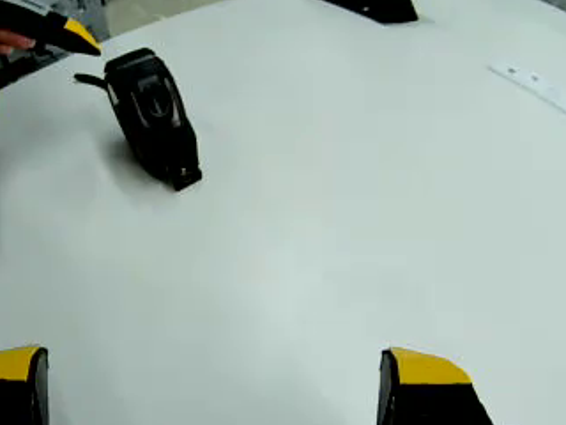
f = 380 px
Prompt: How much deeper does the point at <319, 73> sit in the image than the point at <448, 181>? Roughly is fine. Answer in a sentence.
Response: It's 4 inches farther away.

Prompt: How much deeper does the point at <259, 165> sit in the image than the point at <377, 255>? Roughly is fine. Answer in a sentence.
Response: It's 2 inches farther away.

Prompt: How much deeper does the point at <101, 216> sit in the image than the point at <322, 415>? Roughly is fine. Answer in a sentence.
Response: It's 3 inches farther away.

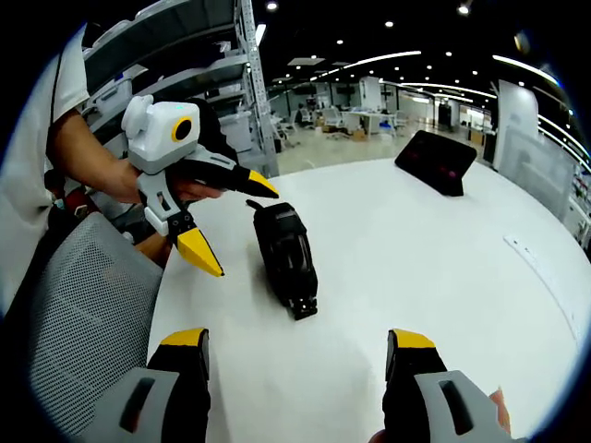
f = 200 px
Prompt: How much deeper does the point at <241, 137> sit in the image than the point at <183, 238>? Roughly is fine. Answer in a sentence.
Response: It's 36 inches farther away.

Prompt: How much deeper does the point at <330, 118> sit in the image than the point at <363, 137>? Roughly is fine. Answer in a sentence.
Response: It's 26 inches farther away.

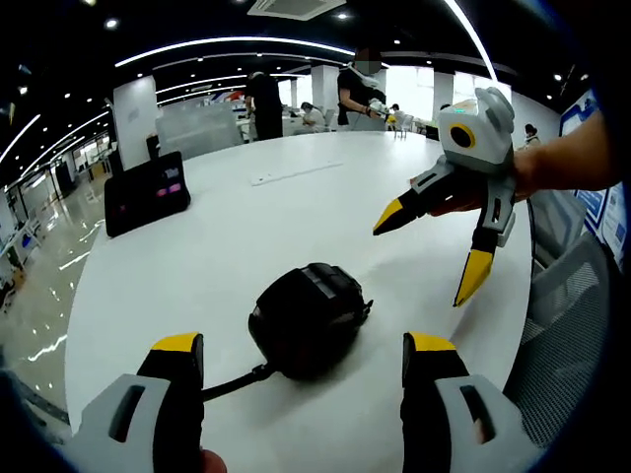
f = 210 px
Prompt: How much deeper does the point at <418, 77> sit in the image than the point at <377, 169>? Roughly is fine. Answer in a sentence.
Response: It's 129 inches farther away.

Prompt: How much deeper does the point at <429, 146> sit in the image than the point at <247, 213>? Roughly is fine. Answer in a sentence.
Response: It's 29 inches farther away.

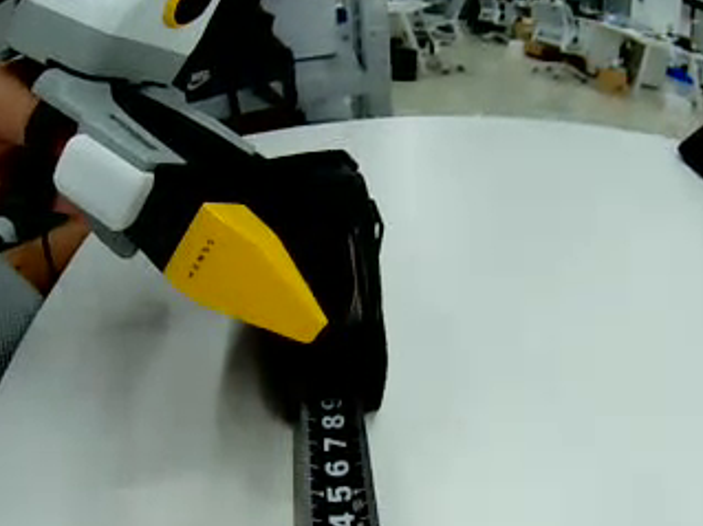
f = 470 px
Prompt: How much deeper does the point at <417, 126> sit in the image than the point at <492, 254>? Roughly is fine. Answer in a sentence.
Response: It's 8 inches farther away.

Prompt: How much deeper does the point at <536, 64> sit in the image than the point at <496, 128>? Roughly is fine. Answer in a sentence.
Response: It's 139 inches farther away.

